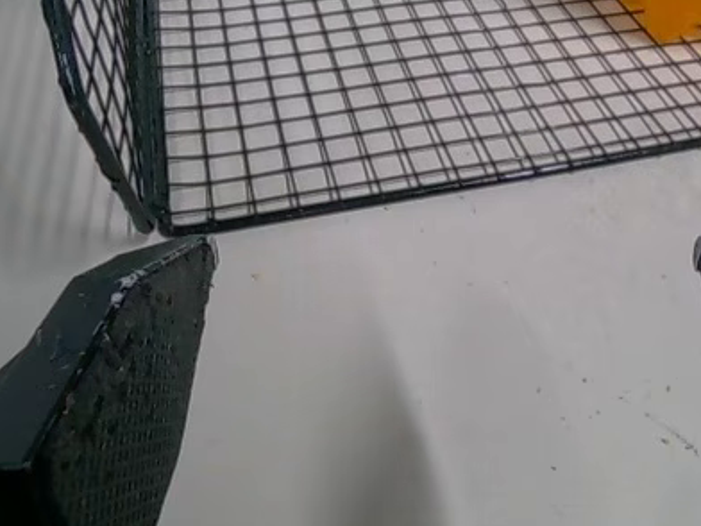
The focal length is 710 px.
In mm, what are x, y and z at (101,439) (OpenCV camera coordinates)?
(-24, 17, 69)

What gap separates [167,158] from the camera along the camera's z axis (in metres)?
0.222

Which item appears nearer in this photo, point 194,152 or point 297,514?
point 297,514

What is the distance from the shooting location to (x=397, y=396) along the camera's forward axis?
16.9 centimetres

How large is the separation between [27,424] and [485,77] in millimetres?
214

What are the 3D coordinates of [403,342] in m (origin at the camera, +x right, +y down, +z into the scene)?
(0.013, 0.020, 0.178)

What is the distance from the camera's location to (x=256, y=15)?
271 millimetres

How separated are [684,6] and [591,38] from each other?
0.035 m

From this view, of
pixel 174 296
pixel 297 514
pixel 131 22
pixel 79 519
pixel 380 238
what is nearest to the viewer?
pixel 79 519

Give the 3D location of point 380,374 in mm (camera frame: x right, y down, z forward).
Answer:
(7, 27, 173)

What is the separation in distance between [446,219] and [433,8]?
113 mm

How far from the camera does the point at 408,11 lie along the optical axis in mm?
272

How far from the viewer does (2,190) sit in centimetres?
21.5

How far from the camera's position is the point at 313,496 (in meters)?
0.155

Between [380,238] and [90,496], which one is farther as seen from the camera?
[380,238]

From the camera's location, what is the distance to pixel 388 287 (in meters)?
0.189

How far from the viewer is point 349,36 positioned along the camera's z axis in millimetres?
261

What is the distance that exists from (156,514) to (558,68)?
0.217 m

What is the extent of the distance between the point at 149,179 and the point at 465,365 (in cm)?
10.7

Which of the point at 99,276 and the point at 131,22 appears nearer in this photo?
the point at 99,276

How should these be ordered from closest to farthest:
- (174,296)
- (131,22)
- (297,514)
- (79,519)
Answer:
(79,519)
(174,296)
(297,514)
(131,22)

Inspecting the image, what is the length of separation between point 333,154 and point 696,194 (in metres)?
0.113

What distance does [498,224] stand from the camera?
202 mm
